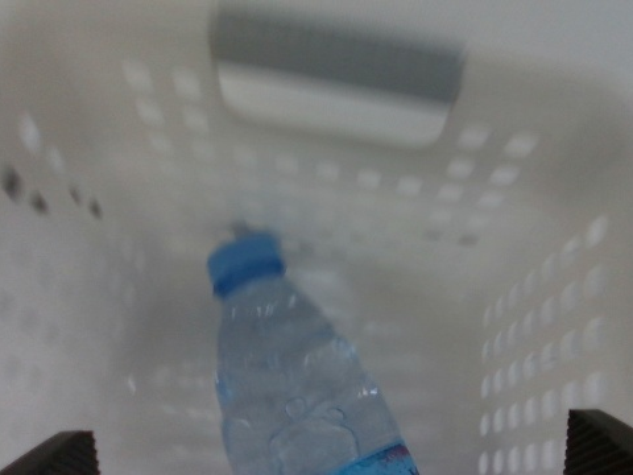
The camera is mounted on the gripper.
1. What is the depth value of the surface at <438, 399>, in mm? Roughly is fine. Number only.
267
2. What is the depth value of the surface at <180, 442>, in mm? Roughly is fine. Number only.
263
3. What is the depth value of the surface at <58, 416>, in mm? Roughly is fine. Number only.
234
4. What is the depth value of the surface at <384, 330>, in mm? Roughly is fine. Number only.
276
